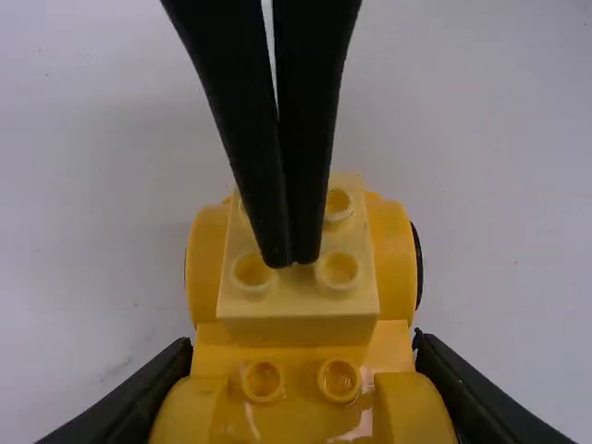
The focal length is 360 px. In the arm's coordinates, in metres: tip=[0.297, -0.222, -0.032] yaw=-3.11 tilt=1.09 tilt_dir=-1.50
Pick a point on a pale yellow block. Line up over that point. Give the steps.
Pale yellow block: at (298, 301)
Spot straight below the gripper: (305, 356)
Offset right in the image ≈ 0.001 m
Offset up in the image ≈ 0.003 m
Image right, in the arm's axes = (cos(yaw), sin(yaw)) = (cos(-3.11), sin(-3.11)) = (-1.000, -0.032)
Image up, in the arm's axes = (-sin(yaw), cos(yaw)) = (0.032, -1.000)
Move = offset right × image right + offset up × image up = 0.001 × (-1.000, -0.032) + 0.003 × (0.032, -1.000) = (-0.001, -0.003) m
Target = tip + move = (0.297, -0.222) + (-0.001, -0.003) = (0.296, -0.225) m
Distance to move = √((-0.001)² + (-0.003)²) = 0.003 m
Lined up before the move (within 0.02 m)? 0.003 < 0.02, so yes
